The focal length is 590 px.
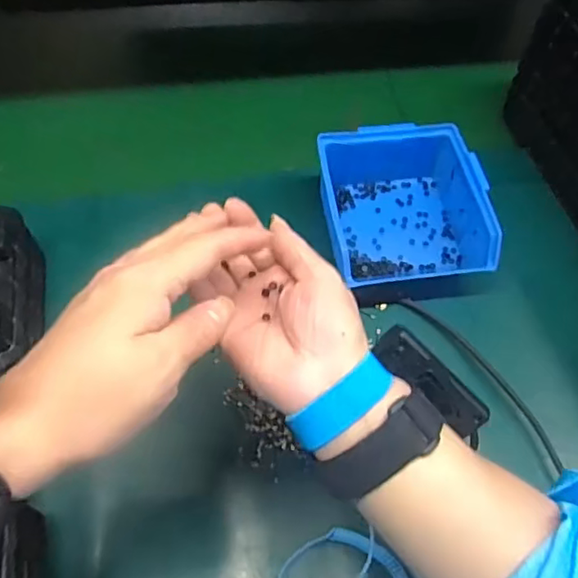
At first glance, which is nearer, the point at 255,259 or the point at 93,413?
the point at 93,413

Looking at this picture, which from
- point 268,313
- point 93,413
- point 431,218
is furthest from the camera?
point 431,218

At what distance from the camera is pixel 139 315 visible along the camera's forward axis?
0.227 meters

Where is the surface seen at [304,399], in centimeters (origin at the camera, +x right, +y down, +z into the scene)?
(0.8, 5.2, 28.2)

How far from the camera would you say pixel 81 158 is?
55.1 cm

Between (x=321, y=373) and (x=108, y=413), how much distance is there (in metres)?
0.103

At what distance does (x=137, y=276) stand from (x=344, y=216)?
0.294m

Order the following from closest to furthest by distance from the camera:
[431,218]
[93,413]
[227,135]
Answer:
1. [93,413]
2. [431,218]
3. [227,135]

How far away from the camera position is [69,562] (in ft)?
1.245

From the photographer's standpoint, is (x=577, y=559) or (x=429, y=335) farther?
(x=429, y=335)

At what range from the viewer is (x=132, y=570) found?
0.381m

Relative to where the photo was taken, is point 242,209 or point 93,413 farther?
point 242,209

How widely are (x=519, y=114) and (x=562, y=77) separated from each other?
7.4 centimetres

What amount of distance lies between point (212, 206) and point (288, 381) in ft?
0.326

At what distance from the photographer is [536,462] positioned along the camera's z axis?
42.0 centimetres

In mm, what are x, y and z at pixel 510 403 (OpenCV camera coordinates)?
(164, 84, 428)

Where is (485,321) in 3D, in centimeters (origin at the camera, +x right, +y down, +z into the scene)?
(15.8, 2.6, 46.3)

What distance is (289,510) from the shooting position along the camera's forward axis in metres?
0.390

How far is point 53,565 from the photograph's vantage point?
378mm

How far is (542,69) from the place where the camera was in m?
0.510

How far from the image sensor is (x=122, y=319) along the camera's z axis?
0.736 feet

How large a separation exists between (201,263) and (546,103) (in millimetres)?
414

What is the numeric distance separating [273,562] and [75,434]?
0.212 meters
